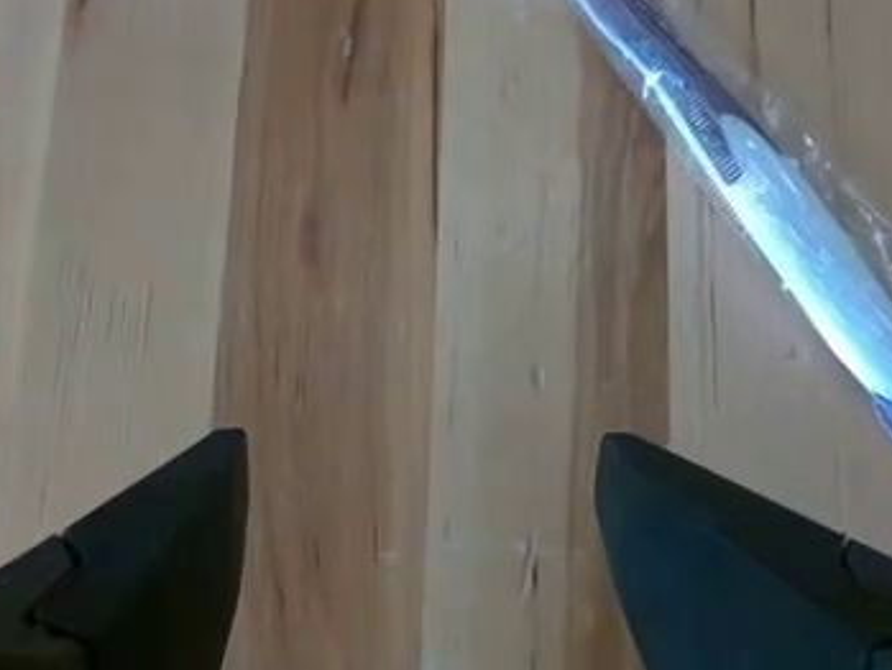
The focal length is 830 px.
Looking at this wrist-camera photo, should the end effector go up or down to be pointed right at the slim toothbrush at (796, 233)?
A) up
B) down
A)
Sideways adjustment for the slim toothbrush at (796, 233)?
A) 6.9cm to the left
B) 6.9cm to the right
B)
Depth of the slim toothbrush at (796, 233) from the viewer?
A) 61.5cm
B) 14.5cm
C) 29.9cm
D) 126.7cm
B)
